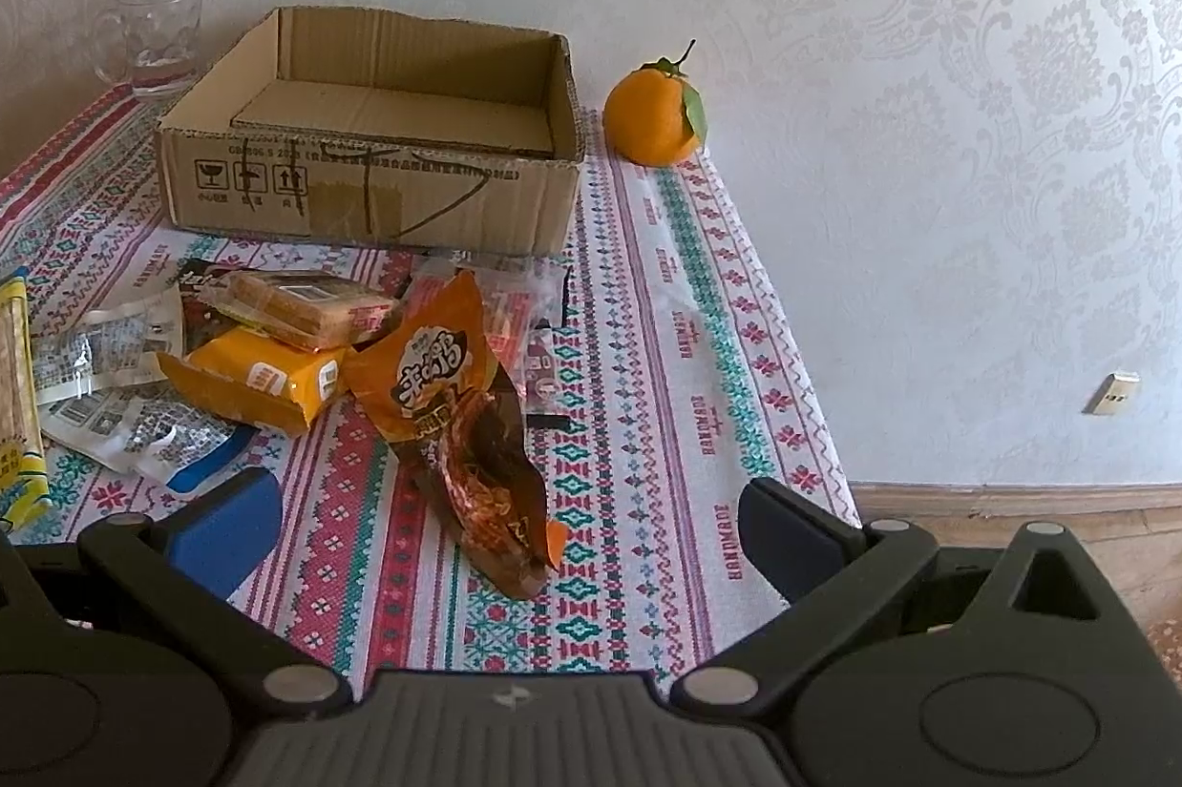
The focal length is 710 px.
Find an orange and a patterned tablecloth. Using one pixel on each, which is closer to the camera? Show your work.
Orange: at (657, 113), depth ≈ 54.2 cm
Patterned tablecloth: at (671, 347), depth ≈ 39.0 cm
Depths: 39.0 < 54.2
Closer: patterned tablecloth
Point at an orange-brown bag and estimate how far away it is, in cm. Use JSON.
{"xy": [471, 424], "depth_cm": 28.3}
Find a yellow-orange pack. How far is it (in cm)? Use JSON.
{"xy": [261, 381], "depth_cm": 27.4}
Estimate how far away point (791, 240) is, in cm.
72.0
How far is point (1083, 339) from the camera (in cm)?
79.7
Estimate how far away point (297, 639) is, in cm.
22.6
